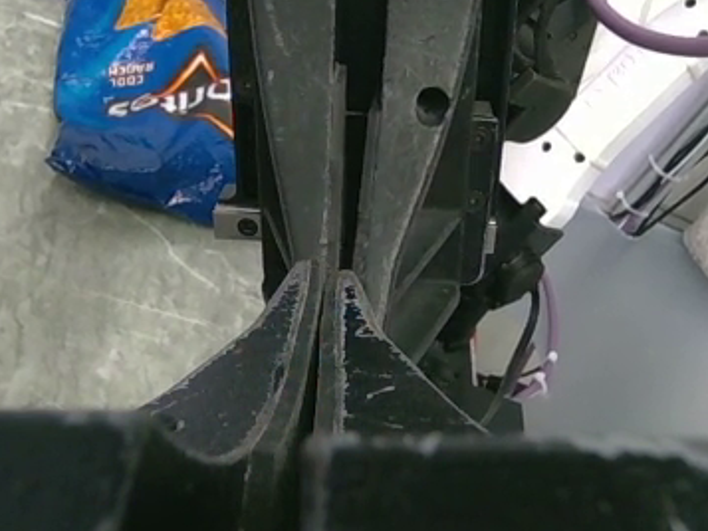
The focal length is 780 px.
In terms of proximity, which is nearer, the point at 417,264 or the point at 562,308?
the point at 417,264

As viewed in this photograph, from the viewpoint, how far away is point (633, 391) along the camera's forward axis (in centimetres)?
66.9

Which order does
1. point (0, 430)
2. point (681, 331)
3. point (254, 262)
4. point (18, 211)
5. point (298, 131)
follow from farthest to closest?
1. point (681, 331)
2. point (254, 262)
3. point (18, 211)
4. point (298, 131)
5. point (0, 430)

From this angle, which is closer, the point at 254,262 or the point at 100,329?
the point at 100,329

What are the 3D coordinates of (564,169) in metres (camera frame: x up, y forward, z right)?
(0.061, 0.482, 0.132)

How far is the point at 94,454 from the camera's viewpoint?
3.4cm

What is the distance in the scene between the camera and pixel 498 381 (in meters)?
0.60

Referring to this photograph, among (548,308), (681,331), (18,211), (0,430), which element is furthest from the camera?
(681,331)

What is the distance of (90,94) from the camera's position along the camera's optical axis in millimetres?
606

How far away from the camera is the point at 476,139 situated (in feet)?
0.64

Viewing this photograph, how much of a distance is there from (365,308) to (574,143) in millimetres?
389

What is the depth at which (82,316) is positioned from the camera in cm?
49.0

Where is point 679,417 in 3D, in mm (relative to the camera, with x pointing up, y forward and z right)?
(-129, 673, 278)

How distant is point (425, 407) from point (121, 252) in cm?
48.5

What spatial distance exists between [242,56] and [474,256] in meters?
0.08

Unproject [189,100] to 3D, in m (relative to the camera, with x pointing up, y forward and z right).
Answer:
(0.131, 0.603, -0.129)

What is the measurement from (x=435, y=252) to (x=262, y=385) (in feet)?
0.33

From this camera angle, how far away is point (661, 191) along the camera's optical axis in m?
0.81

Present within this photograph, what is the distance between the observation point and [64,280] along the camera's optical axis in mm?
502

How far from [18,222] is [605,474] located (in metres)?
0.54

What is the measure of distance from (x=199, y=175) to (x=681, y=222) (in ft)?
1.91

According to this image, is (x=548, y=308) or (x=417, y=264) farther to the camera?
(x=548, y=308)

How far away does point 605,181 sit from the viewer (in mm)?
832
